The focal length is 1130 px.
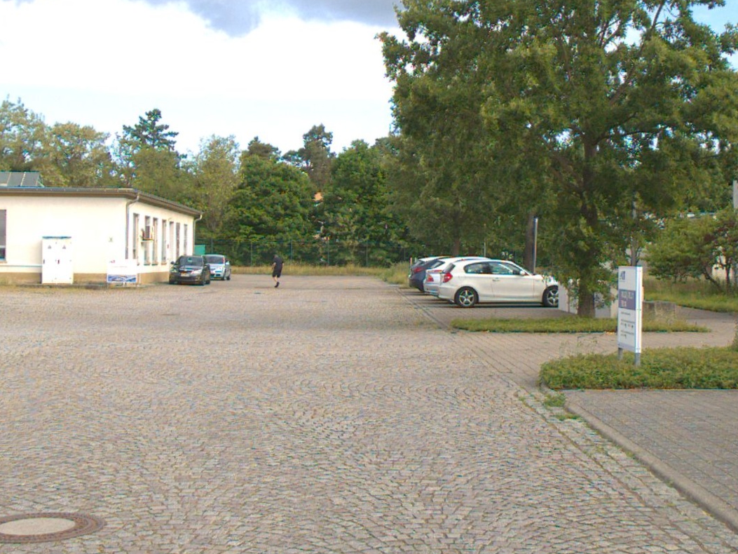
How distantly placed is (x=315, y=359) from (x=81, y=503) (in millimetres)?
9542

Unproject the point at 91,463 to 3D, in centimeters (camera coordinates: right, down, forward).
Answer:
(-208, 133, 854)

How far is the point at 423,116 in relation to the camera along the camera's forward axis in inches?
903

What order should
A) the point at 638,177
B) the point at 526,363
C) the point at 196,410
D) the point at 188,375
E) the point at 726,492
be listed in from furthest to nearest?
the point at 638,177, the point at 526,363, the point at 188,375, the point at 196,410, the point at 726,492

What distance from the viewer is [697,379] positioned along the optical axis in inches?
521

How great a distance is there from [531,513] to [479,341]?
13.3 metres

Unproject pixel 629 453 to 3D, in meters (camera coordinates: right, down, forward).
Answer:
(2.02, 1.30, 8.80)

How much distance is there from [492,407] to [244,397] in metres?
2.77

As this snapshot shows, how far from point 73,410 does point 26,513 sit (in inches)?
175

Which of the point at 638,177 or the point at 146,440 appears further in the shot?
the point at 638,177

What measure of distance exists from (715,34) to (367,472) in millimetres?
17378

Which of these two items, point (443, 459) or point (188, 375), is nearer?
point (443, 459)

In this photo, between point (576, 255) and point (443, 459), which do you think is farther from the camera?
point (576, 255)

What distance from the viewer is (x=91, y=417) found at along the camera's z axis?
428 inches

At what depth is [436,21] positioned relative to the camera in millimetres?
24010

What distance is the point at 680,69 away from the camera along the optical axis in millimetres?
20872

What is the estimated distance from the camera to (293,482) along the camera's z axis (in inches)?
308

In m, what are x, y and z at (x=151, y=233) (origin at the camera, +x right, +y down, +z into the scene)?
(-10.68, -2.04, 55.67)

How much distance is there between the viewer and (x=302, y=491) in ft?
25.0

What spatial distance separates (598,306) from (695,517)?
20937mm

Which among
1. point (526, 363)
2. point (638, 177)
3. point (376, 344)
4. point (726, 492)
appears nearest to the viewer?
point (726, 492)

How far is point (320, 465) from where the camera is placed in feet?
27.4

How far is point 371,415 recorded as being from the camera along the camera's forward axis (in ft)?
35.9
